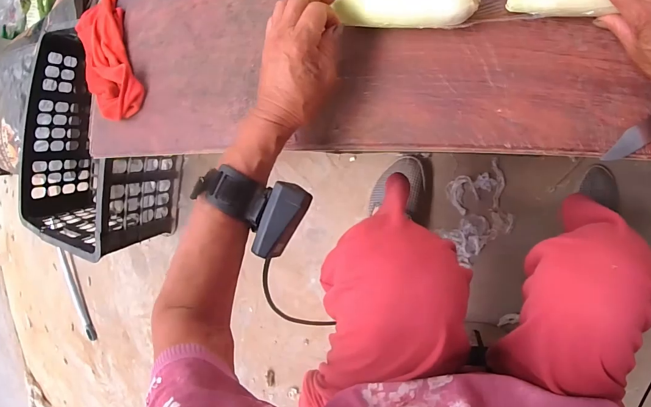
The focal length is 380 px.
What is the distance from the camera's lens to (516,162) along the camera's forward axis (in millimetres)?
572

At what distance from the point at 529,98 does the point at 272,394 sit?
0.834m

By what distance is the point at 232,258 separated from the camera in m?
0.332

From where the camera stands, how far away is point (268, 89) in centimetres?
32.7

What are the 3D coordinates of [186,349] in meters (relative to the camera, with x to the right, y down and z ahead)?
(-0.111, 0.106, 0.255)

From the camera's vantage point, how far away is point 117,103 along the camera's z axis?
47.7 centimetres

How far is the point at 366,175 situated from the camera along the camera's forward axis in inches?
26.77

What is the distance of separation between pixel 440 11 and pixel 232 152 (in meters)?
0.224

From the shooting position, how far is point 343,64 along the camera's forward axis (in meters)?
0.388

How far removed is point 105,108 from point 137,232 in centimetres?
33.0

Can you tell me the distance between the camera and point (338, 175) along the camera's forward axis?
705mm

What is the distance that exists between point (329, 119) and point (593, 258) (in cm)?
28.7

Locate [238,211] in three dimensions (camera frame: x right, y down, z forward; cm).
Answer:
(-7.8, 0.7, 32.8)

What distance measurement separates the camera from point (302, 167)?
72.8cm

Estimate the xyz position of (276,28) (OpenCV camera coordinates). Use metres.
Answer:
(-0.054, -0.157, 0.318)

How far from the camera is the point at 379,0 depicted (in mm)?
318
